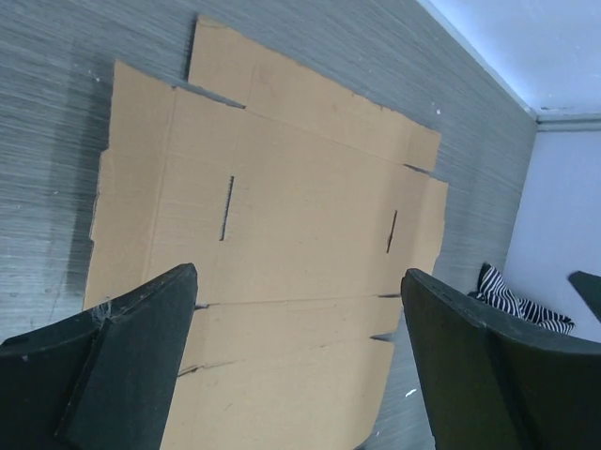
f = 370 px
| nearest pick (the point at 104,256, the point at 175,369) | The point at 175,369. |
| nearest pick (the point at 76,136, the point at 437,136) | The point at 76,136. |
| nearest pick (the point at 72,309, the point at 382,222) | The point at 72,309. |
